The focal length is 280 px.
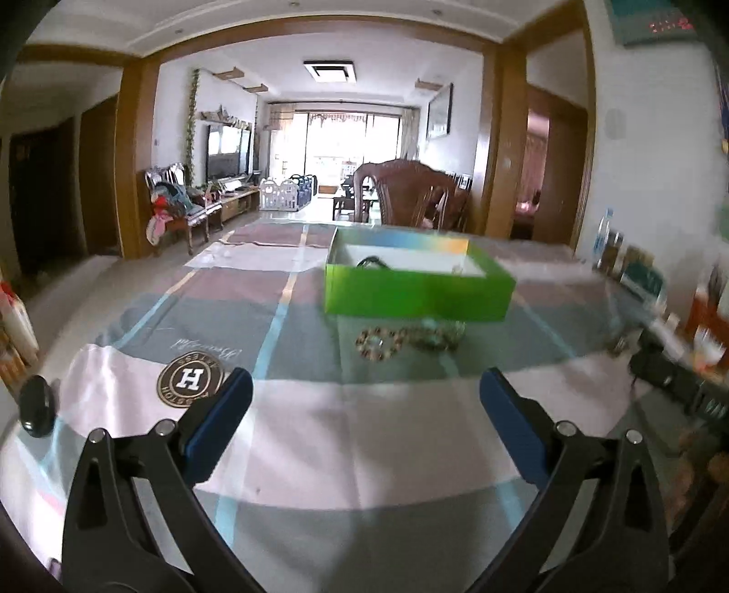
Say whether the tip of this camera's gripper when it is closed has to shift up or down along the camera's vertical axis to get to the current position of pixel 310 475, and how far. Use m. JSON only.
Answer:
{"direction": "down", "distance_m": 0.104}

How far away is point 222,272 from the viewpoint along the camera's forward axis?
474mm

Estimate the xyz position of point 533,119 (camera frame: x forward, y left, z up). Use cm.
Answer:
(390.2, -322.3, 324.9)

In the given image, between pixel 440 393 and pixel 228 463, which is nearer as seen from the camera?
pixel 228 463

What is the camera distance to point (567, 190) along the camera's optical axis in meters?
2.478

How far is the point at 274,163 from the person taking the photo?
213.96 inches

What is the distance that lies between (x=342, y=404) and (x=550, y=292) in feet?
1.727

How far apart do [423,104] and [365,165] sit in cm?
506.6

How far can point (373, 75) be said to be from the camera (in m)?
3.651

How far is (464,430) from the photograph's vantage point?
22.1 cm

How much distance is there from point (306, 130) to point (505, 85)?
180.84 inches

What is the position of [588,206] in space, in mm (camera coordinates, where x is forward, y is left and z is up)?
(1023, -1118, 414)

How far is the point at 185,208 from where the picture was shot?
2460 millimetres

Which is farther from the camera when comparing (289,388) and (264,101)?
(264,101)

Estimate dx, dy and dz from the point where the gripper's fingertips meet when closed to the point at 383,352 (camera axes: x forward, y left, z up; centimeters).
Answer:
(18.8, -2.1, -3.8)

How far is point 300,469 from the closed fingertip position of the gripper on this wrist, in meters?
0.122

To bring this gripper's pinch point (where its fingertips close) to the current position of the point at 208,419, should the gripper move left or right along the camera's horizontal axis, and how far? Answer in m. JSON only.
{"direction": "left", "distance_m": 0.048}

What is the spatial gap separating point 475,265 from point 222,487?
52.1cm

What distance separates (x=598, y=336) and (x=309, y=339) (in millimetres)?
492

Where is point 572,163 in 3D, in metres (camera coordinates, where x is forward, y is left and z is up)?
(2.341, -2.406, 1.464)

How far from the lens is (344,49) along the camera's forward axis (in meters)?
2.661

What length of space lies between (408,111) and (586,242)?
213.95 inches

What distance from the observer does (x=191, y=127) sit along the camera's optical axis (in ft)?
9.305

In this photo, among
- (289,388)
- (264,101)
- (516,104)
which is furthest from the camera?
(264,101)

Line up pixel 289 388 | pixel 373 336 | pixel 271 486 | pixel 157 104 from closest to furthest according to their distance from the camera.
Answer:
pixel 271 486 < pixel 289 388 < pixel 373 336 < pixel 157 104

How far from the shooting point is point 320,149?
17.812ft
